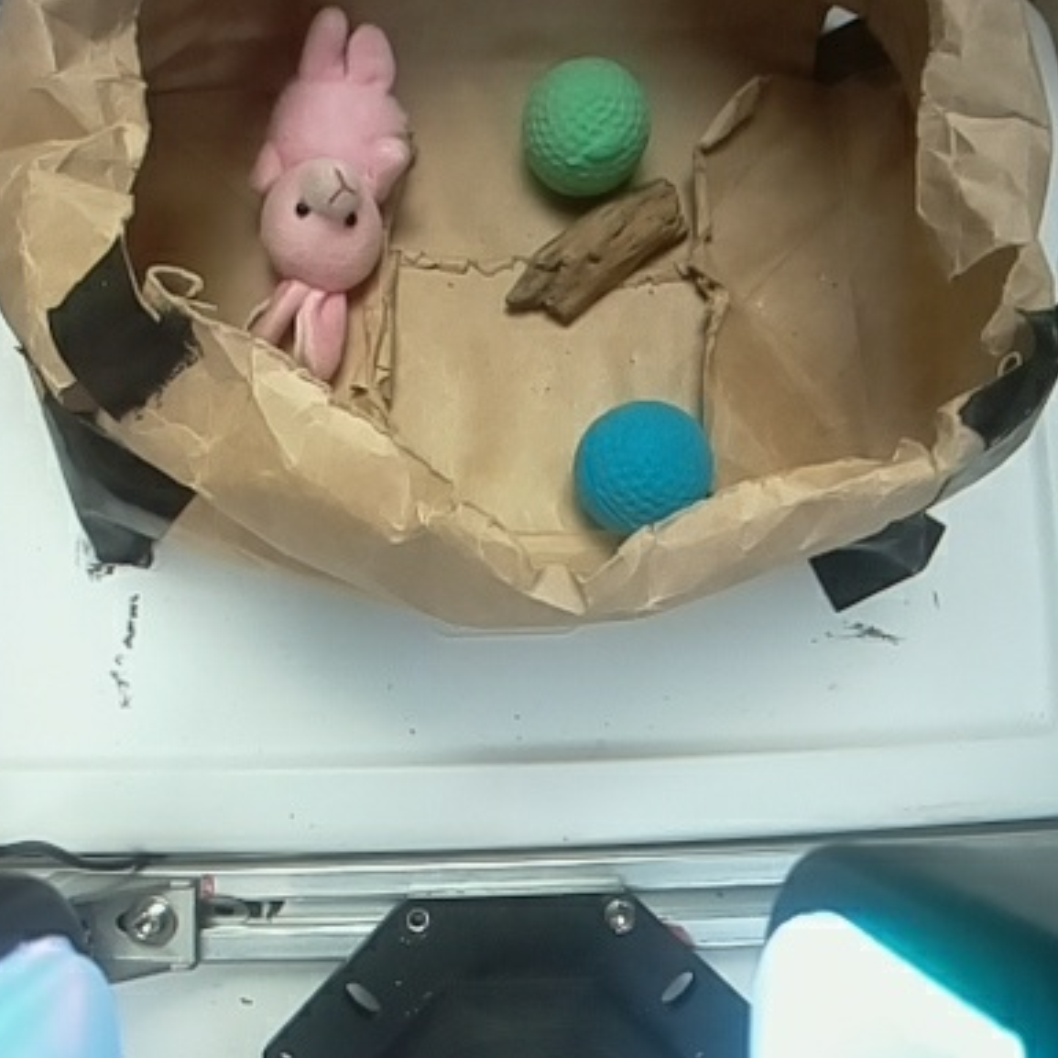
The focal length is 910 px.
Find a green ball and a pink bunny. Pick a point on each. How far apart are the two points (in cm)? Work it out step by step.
Green ball: at (586, 119), depth ≈ 26.5 cm
Pink bunny: at (336, 152), depth ≈ 26.9 cm
Gap across the image ≈ 7.5 cm
Depth gap = 26.9 - 26.5 = 0.4 cm
Straight-line distance = √(gap across the image² + depth gap²) = √(7.5² + 0.4²) = 7.5 cm
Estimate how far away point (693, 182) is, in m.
0.288
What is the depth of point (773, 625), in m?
0.284
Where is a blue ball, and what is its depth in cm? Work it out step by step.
Position in the image: (647, 449)
Edge pixels: (579, 494), (704, 431)
Apparent span = √((704 - 579)² + (494 - 431)²) = 140 px
True span ≈ 4.0 cm
Distance = focal length · true span / apparent span = 910 · 4.0 / 140 = 26.0 cm
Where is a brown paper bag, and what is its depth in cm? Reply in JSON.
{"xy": [861, 270], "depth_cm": 29.1}
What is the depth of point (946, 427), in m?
0.167
